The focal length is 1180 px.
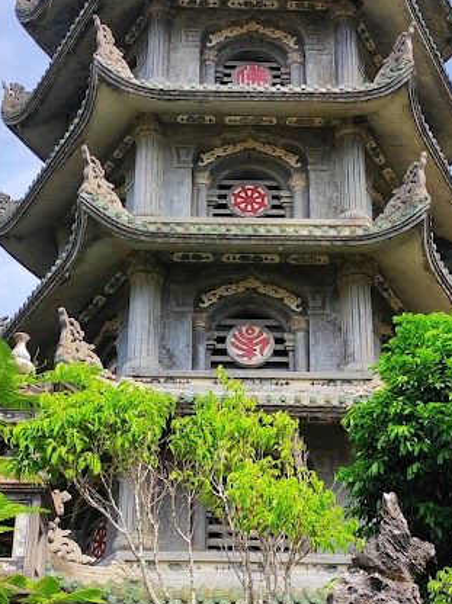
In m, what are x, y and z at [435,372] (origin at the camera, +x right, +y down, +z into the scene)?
(2.14, 0.72, 12.01)

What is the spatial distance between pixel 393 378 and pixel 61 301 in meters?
8.25

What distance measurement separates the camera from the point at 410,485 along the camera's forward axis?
1199 centimetres

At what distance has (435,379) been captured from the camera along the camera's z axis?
12.0 m

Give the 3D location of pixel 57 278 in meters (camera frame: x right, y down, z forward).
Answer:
(-2.62, -0.35, 18.62)

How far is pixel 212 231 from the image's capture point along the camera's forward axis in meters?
17.4

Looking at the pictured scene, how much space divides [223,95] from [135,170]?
181 centimetres

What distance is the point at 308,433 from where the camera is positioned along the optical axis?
16.5 m

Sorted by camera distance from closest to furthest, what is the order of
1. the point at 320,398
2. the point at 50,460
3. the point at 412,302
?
the point at 50,460
the point at 320,398
the point at 412,302

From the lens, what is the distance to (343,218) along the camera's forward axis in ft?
59.8

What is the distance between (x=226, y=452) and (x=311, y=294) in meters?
11.0

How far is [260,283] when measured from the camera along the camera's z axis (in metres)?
18.3

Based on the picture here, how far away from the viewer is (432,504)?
1174 cm

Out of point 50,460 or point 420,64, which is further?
point 420,64

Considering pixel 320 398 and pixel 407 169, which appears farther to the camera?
pixel 407 169

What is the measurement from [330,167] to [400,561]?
42.5 feet

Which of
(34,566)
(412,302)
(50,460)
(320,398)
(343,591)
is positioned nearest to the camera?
(343,591)

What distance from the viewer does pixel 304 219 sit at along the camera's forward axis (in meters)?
18.3

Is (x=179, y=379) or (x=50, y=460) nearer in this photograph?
(x=50, y=460)

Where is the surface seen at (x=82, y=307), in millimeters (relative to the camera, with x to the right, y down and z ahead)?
(-2341, 101, 19399)

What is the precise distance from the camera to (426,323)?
13.0 m

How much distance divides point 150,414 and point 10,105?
16.1 metres

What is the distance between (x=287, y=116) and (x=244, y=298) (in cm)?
301
